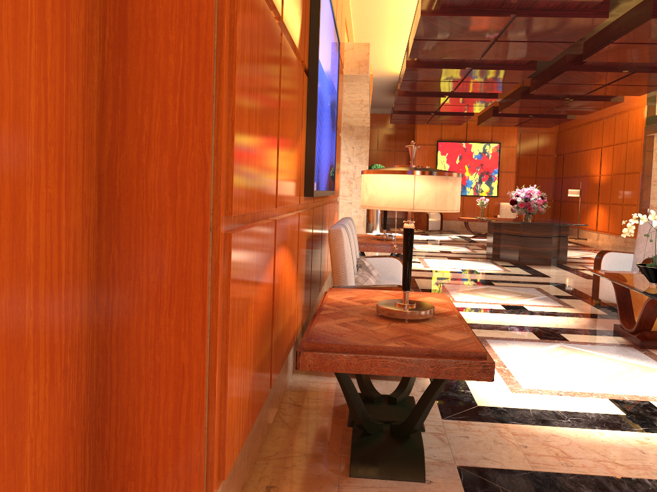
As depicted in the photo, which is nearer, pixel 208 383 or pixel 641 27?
pixel 208 383

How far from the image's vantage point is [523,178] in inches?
798

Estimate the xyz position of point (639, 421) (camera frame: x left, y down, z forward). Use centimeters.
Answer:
(-166, 106, 303)

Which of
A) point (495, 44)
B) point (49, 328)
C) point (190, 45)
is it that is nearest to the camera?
point (49, 328)

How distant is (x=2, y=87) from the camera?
118 centimetres

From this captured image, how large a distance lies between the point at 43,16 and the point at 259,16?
2.56 feet

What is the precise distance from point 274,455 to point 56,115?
175 cm

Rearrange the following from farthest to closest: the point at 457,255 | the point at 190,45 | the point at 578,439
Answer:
the point at 457,255, the point at 578,439, the point at 190,45

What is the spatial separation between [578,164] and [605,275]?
14.1 metres

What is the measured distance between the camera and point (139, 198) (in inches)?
63.2

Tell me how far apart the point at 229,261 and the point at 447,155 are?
17192mm

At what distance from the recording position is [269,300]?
92.6 inches

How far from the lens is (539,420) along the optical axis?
3.00 meters

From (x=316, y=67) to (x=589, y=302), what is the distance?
15.4 ft

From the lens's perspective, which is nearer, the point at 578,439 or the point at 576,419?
the point at 578,439

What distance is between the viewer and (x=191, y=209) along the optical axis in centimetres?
160

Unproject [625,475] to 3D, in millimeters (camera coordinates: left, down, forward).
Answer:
(-1276, 1081, 2439)

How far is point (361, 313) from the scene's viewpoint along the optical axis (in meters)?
2.66

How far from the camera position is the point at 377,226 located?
16049 millimetres

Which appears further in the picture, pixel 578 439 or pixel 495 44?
pixel 495 44

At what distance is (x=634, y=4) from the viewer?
8.67 metres

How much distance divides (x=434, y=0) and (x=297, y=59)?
14.6ft

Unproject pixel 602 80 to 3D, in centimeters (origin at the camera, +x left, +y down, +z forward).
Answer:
(-484, -253, 1004)
